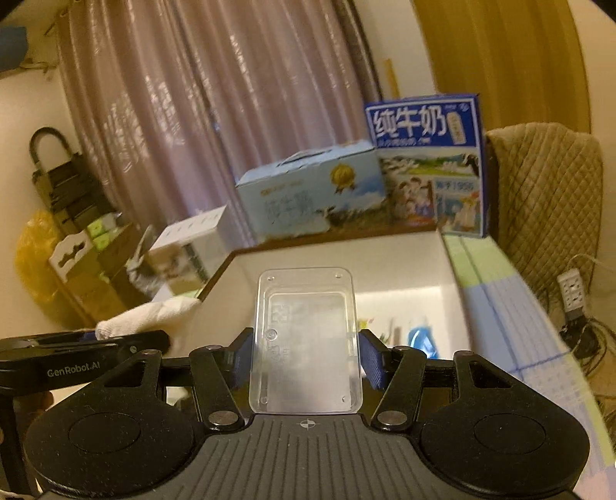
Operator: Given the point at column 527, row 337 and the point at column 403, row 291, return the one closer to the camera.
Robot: point at column 527, row 337
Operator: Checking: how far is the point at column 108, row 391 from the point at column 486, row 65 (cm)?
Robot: 75.1
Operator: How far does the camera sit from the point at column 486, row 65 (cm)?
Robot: 42.5
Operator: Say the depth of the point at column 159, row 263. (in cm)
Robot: 59.6
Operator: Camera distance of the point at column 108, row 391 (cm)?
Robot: 5.7
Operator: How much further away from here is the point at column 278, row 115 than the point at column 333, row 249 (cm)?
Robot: 86.9
